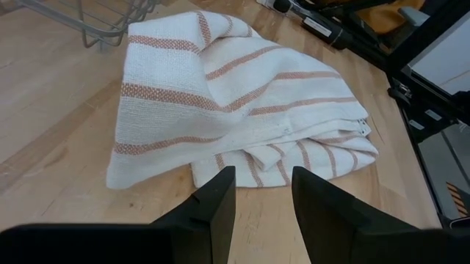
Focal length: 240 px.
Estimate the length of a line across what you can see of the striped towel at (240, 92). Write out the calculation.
True span ≈ 14.0 cm
Edges: (240, 20), (242, 186)
Span in the image = √((242 − 240)² + (186 − 20)²) = 166 px
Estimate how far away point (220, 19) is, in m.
0.17
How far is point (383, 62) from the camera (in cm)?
57.5
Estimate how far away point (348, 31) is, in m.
0.56
